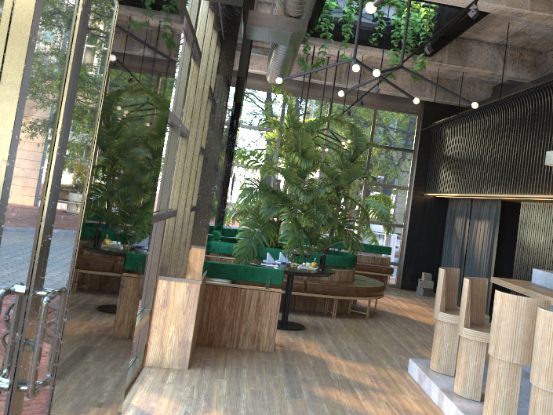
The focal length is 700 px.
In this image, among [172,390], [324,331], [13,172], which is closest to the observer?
[13,172]

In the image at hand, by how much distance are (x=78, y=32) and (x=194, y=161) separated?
195 inches

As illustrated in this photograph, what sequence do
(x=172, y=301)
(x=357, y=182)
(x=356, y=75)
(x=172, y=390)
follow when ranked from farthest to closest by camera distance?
(x=357, y=182), (x=356, y=75), (x=172, y=301), (x=172, y=390)

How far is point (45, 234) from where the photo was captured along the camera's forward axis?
1431 mm

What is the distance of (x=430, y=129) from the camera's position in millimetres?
14516

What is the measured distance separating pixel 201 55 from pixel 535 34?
5609 mm

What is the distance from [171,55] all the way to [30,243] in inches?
40.2

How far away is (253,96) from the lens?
14598 mm

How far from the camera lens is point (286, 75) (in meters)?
11.3

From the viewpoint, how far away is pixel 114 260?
185 cm

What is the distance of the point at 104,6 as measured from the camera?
1.42 meters

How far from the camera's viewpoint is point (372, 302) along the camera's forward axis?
12.1 meters

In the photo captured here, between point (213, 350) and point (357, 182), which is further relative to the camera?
point (357, 182)

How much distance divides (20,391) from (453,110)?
13979mm

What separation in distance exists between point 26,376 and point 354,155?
9.76 m

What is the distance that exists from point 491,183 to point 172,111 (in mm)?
6102

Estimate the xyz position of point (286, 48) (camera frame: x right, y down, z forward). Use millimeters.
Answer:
(124, -2054, 8938)

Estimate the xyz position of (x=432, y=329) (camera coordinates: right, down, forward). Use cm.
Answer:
(225, 175, 998)

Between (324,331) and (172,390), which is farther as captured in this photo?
(324,331)

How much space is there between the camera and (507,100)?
8979mm

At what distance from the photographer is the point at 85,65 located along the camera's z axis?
4.68ft

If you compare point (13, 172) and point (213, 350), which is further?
point (213, 350)

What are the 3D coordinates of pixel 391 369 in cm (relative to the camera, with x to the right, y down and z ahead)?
(119, 166, 722)
